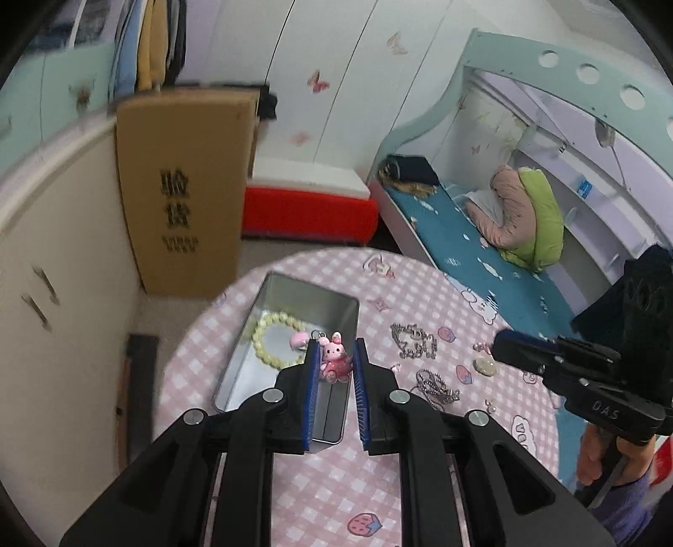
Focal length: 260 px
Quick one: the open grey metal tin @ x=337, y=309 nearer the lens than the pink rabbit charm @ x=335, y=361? no
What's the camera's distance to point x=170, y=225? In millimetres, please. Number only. 761
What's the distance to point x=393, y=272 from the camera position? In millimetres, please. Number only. 412
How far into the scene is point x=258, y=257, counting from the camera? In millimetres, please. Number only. 1314
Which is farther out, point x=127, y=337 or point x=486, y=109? point x=486, y=109
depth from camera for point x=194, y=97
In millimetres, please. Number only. 508
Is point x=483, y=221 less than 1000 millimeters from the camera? no
